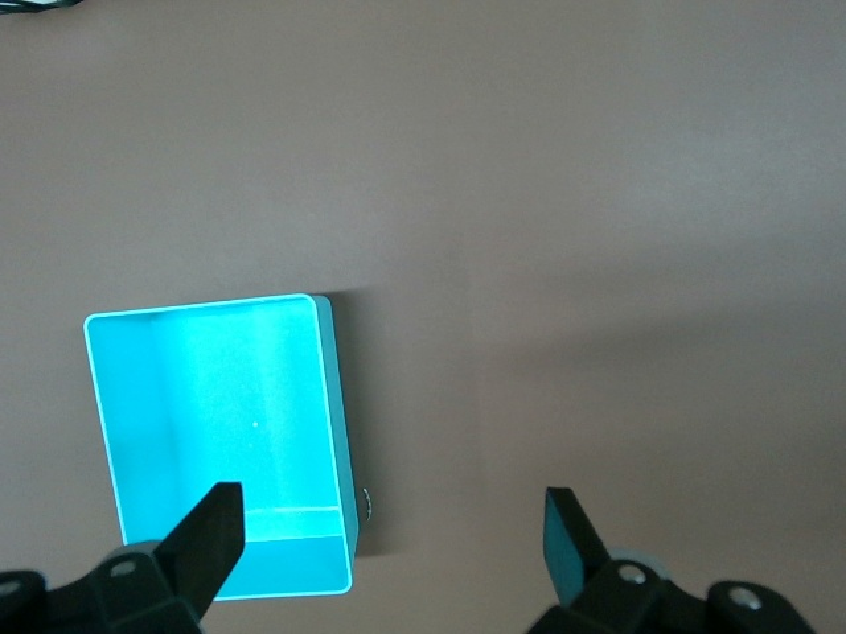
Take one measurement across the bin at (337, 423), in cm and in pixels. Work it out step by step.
Physical span: about 25.3 cm
Opposite edges: (108, 468), (347, 438)
Span in the image = sqrt((347 - 108)^2 + (468 - 438)^2) = 241 px
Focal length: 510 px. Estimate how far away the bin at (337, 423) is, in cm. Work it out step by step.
Depth = focal length * physical span / span in the image = 510 * 25.3 / 241 = 53.5 cm
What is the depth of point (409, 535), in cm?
63.9
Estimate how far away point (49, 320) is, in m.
0.62
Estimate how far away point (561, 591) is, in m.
0.13
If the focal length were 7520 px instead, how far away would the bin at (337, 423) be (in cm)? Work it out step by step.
Depth = focal length * physical span / span in the image = 7520 * 25.3 / 241 = 789.4 cm
